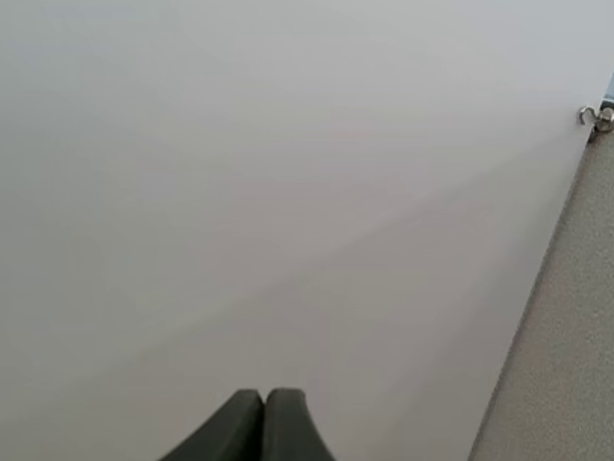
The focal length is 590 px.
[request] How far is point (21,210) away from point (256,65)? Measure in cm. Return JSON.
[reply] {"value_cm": 19.1}
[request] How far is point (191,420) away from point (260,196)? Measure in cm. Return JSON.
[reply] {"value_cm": 21.1}
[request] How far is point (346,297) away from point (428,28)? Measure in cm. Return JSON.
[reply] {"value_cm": 22.7}
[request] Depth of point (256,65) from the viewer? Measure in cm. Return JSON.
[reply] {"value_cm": 42.0}
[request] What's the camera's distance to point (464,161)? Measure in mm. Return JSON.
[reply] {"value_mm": 487}
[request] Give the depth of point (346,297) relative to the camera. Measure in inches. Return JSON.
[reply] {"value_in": 19.9}
